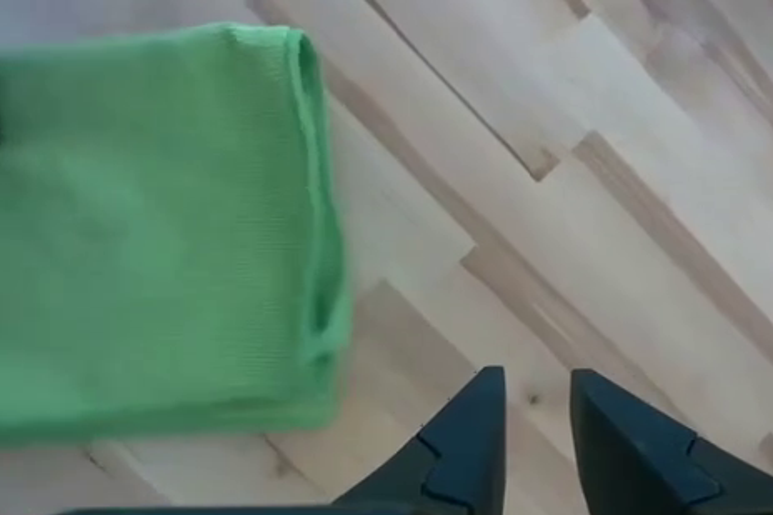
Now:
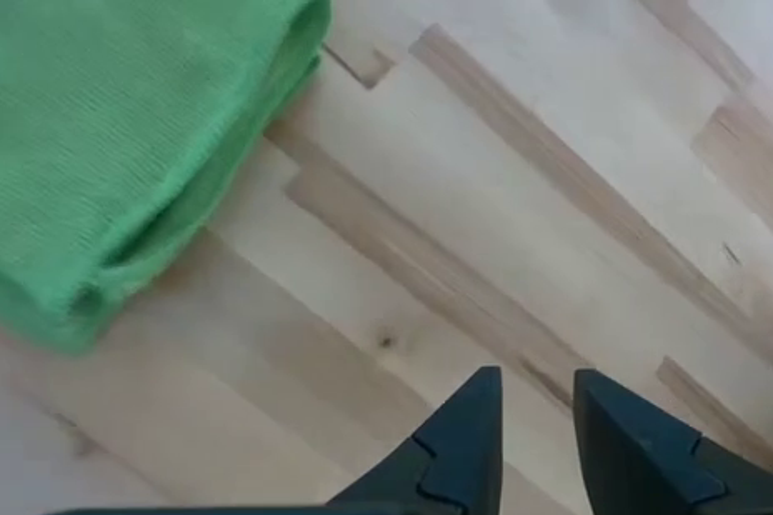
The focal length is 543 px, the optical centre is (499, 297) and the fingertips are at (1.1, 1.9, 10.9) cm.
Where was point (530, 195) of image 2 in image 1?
[660, 278]
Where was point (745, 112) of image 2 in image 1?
out of view
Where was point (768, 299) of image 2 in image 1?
out of view
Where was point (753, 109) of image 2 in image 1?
out of view
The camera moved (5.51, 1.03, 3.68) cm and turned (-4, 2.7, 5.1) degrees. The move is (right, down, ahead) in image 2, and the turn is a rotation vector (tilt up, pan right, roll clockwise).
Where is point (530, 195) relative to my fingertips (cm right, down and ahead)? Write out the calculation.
Same point in image 1: (660, 278)
Lens distortion: small
Without the rotation = (660, 278) rotated by (4, -2.7, -5.1) degrees = (629, 227)
Shift in x = 629 - 530 = 99 px
Pixels from centre = 629 - 499 = 130 px
Depth = (focal length · move right - pixels from centre · move ahead) / shift = (543 · 5.51 - 130 · 3.68) / 99 = (2991.93 - 478.4) / 99 = 2513.53 / 99 = 25.4 cm
Right of the camera = (x - centre x) · depth / focal length = (530 - 499) · 25.4 / 543 = 1.5 cm
Down from the camera = (y - centre y) · depth / focal length = (195 - 297) · 25.4 / 543 = -4.8 cm
Offset = (right, down, depth) - fingertips = (1.5, -4.8, 25.4) - (1.1, 1.9, 10.9) = (0.4, -6.7, 14.5) cm
Would closing now pinch that exact spot? no
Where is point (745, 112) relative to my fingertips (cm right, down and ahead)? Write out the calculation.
Same point in image 1: out of view, so can't triangulate
Depth ≈ 27.7 cm
Right of the camera ≈ 12.7 cm
Down from the camera ≈ -9.5 cm
Offset = (right, down, depth) - fingertips = (12.7, -9.5, 27.7) - (1.1, 1.9, 10.9) = (11.6, -11.4, 16.8) cm
Would closing now pinch that exact spot? no
